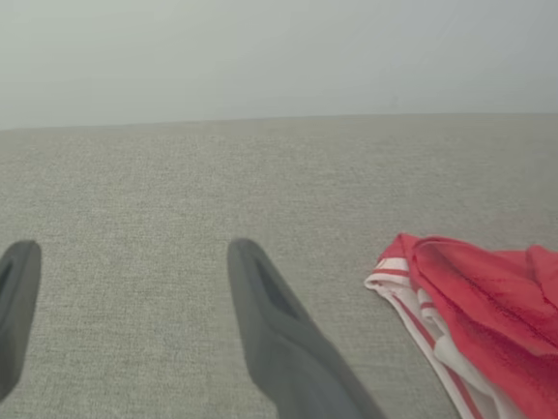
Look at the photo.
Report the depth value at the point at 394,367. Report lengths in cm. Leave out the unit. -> 23.4
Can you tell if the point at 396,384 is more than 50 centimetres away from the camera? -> no
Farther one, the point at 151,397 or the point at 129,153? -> point at 129,153
